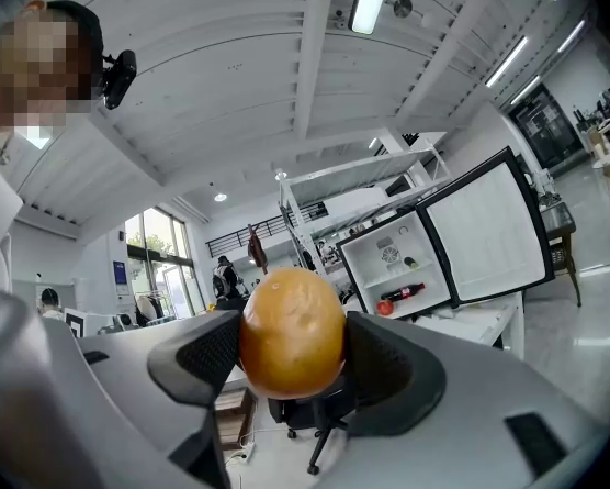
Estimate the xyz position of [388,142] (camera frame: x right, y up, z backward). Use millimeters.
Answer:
(1284, 1497, -2101)

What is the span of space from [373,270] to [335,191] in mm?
1141

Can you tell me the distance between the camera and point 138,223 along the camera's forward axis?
3215mm

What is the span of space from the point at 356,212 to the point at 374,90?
5.900 feet

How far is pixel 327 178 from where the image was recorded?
4.567ft

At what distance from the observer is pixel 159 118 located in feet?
3.01

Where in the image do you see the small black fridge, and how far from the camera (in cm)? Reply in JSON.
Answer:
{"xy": [430, 249], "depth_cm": 62.5}

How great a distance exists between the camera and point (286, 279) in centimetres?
10.9

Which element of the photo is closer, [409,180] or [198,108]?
[198,108]

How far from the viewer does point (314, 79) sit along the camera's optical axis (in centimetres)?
109.2

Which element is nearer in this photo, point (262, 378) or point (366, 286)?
point (262, 378)

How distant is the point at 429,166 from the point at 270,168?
16.056 feet

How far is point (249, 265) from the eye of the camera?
21.067 feet

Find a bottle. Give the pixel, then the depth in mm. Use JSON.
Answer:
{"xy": [407, 293], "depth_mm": 785}

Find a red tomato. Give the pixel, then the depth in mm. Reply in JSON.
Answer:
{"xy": [384, 306], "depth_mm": 737}

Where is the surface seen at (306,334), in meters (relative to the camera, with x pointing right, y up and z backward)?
(0.001, -0.054, -0.094)

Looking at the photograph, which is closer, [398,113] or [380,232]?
[380,232]

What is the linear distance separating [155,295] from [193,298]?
1884 millimetres

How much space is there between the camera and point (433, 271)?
0.71 metres

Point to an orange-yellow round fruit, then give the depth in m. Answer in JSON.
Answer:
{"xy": [292, 331], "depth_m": 0.093}

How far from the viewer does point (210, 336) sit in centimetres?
7.4
